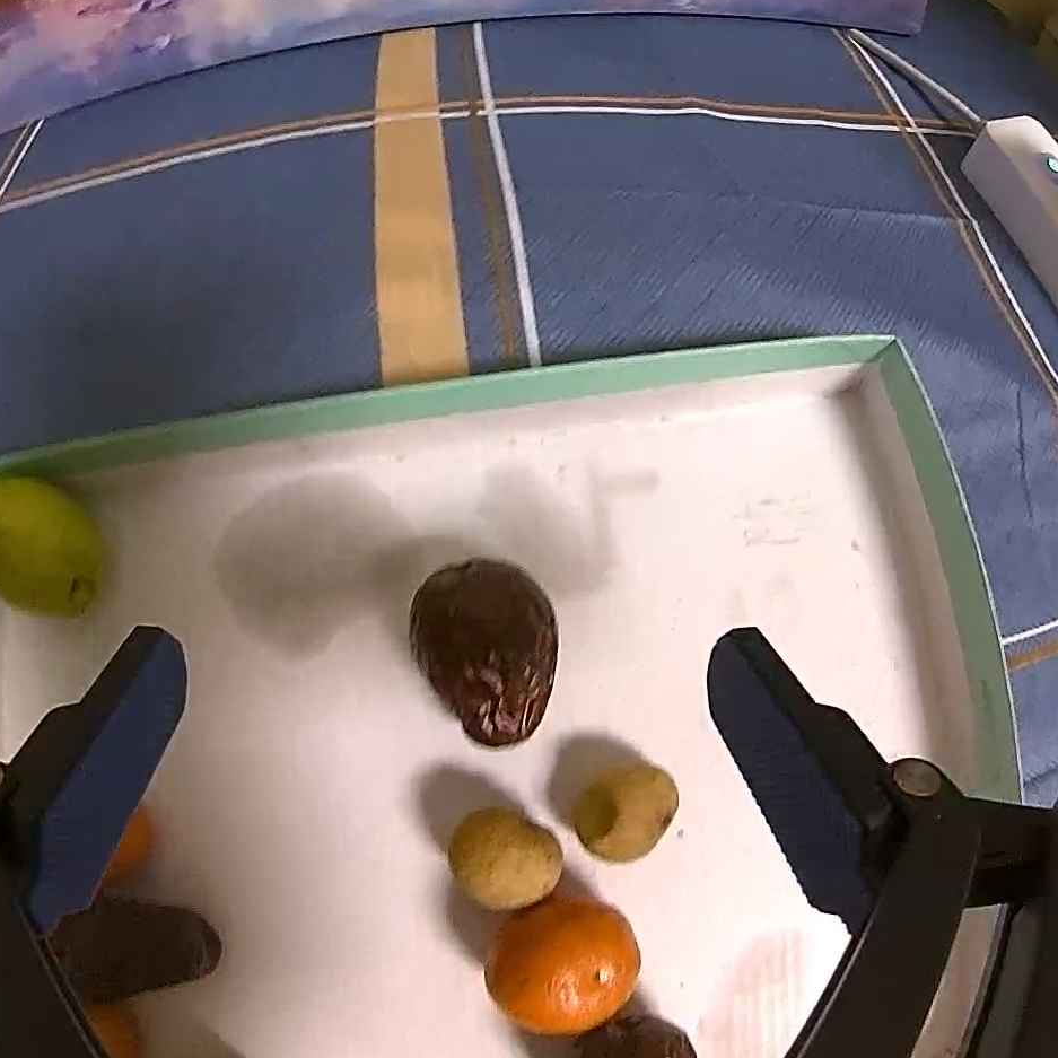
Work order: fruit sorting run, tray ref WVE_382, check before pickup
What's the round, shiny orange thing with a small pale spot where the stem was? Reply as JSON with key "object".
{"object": "mandarin"}
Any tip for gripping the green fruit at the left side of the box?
Grip gently, avoid bruising the skin
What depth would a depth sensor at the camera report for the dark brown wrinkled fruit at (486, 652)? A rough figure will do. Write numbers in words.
fifteen centimetres
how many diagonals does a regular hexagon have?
A regular hexagon has 9 diagonals.
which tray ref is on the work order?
WVE_382
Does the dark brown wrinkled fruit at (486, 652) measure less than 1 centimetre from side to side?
no
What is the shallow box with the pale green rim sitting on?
It's sitting on a blue cloth with white, brown and tan stripes.
